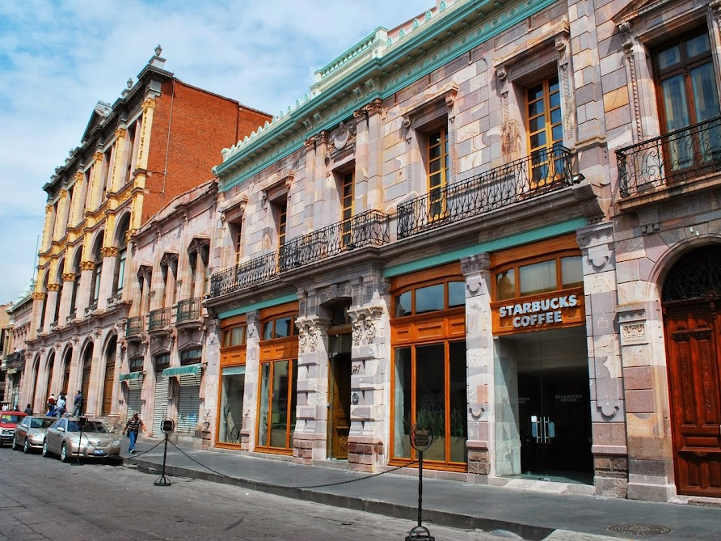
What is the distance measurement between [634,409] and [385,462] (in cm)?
674

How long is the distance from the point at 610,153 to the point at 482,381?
207 inches

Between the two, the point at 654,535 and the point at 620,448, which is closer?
the point at 654,535

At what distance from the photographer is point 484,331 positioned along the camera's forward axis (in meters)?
13.7

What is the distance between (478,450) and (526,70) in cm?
838

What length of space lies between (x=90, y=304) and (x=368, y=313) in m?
27.7

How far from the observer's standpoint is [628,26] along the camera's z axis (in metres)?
12.0

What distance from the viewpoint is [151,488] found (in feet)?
42.4

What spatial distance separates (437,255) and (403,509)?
6.66 m

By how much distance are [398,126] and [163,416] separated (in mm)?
16699

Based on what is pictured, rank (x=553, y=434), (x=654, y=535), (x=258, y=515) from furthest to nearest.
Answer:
(x=553, y=434)
(x=258, y=515)
(x=654, y=535)

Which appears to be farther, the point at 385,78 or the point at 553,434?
the point at 385,78

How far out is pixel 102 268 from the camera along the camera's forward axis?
36617mm

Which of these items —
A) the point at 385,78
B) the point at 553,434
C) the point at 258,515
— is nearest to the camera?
the point at 258,515

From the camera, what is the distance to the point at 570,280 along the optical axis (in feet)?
41.2

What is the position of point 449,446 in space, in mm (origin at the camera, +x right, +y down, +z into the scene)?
(1999, 3944, 14138)

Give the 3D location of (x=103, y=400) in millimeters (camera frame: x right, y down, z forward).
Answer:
(-13752, 6950, 33683)

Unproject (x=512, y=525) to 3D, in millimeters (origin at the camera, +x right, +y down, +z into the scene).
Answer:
(2044, 3434, 8521)

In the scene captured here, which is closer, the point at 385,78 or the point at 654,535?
the point at 654,535

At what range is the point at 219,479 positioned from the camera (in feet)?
47.5

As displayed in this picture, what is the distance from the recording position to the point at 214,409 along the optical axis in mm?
22924

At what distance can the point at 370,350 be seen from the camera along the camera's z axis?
16235 millimetres

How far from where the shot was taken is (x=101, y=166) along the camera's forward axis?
135 ft
